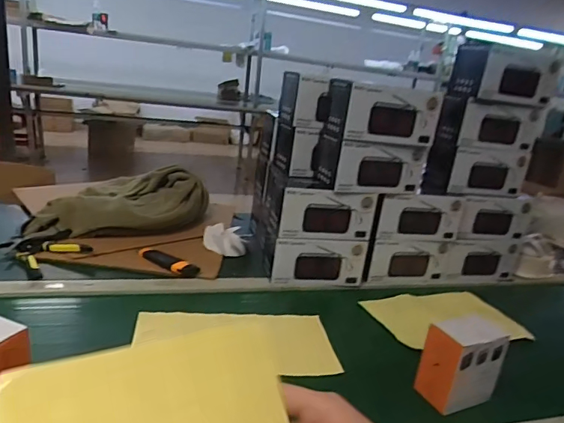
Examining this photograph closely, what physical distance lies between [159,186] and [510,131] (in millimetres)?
833

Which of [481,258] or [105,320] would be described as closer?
[105,320]

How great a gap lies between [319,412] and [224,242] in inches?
30.43

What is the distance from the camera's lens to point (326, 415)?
27.8 centimetres

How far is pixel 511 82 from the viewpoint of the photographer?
1.01 metres

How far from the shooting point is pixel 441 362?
0.64 m

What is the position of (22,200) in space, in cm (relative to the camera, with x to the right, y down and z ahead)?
(-67.0, -2.9, 118.3)

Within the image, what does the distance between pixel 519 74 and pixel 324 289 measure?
62.0 centimetres

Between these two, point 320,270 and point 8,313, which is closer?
point 8,313

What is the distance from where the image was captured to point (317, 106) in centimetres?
94.0

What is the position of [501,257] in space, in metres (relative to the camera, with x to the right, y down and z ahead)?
(0.539, 0.112, 1.127)

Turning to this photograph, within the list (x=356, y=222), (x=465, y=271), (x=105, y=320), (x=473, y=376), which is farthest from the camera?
(x=465, y=271)

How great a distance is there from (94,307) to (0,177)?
1236 millimetres

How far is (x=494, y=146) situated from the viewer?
1055 millimetres

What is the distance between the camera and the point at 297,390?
0.29 meters

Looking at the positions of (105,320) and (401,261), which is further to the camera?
(401,261)

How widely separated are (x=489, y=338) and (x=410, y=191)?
1.219 ft

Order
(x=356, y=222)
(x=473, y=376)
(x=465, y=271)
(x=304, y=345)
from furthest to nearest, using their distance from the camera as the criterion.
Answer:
(x=465, y=271), (x=356, y=222), (x=304, y=345), (x=473, y=376)

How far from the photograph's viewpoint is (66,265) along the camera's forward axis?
87.6 cm

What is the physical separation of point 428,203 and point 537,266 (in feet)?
1.36

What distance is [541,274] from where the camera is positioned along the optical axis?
1.17m

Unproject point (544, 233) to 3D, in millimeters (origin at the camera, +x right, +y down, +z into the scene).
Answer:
(886, 73, 1547)

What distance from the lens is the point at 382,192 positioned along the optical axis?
36.69 inches
